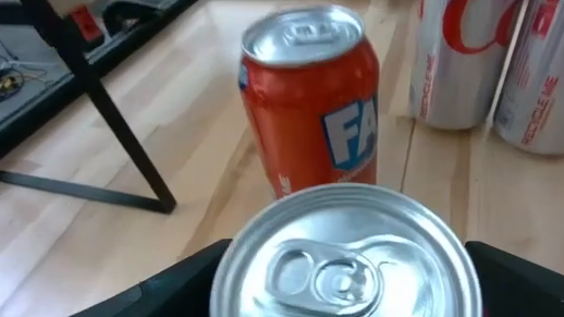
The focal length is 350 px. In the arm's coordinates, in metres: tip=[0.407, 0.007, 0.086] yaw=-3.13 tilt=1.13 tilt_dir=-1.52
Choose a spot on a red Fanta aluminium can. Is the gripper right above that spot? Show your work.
Red Fanta aluminium can: at (347, 288)
Going straight down, the gripper lands at: (351, 255)
Offset right in the image ≈ -0.001 m
Offset up in the image ≈ -0.027 m
Image right, in the arm's axes = (cos(yaw), sin(yaw)) = (cos(-3.13), sin(-3.13)) = (-1.000, -0.012)
Image up, in the arm's axes = (-sin(yaw), cos(yaw)) = (0.012, -1.000)
Move = offset right × image right + offset up × image up = -0.001 × (-1.000, -0.012) + (-0.027) × (0.012, -1.000) = (0.001, 0.027) m
New position = tip + move = (0.407, 0.007) + (0.001, 0.027) = (0.408, 0.034) m
Distance to move = √(0.001² + 0.027²) = 0.027 m
Lined up (within 0.02 m)? 0.027 ≥ 0.02, so no
